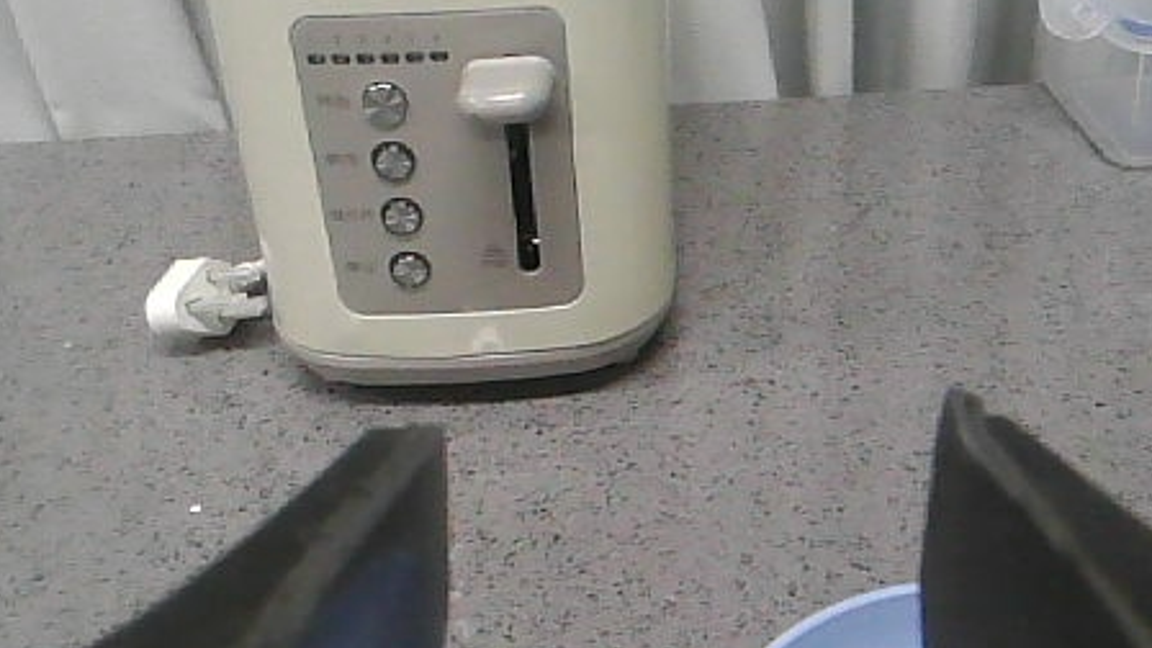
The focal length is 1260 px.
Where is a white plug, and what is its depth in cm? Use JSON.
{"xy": [191, 297], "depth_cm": 48.5}
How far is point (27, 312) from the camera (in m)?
0.525
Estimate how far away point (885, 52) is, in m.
0.701
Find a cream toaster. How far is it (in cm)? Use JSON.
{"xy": [459, 86], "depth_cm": 39.2}
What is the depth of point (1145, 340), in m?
0.485
